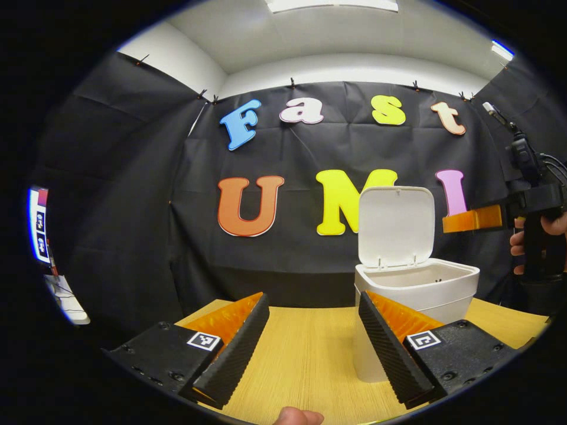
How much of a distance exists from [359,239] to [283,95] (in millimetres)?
968

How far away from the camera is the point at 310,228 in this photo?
0.729 metres

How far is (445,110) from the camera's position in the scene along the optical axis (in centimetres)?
59.5

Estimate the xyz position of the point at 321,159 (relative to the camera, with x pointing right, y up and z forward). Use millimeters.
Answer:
(158, 263, 772)

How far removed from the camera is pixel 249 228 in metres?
0.766

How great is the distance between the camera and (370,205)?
0.372m

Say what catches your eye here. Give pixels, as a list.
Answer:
- wooden table (308, 360)
- lit monitor (38, 224)
- white desktop bin (417, 283)

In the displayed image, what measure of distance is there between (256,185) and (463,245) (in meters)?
0.984

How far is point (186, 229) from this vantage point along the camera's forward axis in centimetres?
76.6

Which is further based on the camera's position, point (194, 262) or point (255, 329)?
point (194, 262)

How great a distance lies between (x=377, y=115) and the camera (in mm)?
738

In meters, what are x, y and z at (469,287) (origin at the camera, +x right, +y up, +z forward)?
(0.246, -0.119, 0.140)

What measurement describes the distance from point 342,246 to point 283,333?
0.428 m

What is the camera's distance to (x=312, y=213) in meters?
0.740

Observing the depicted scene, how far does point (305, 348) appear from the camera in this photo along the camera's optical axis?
371mm

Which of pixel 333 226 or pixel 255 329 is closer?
pixel 255 329

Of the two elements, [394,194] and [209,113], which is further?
[209,113]

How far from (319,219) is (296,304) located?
15.84 inches
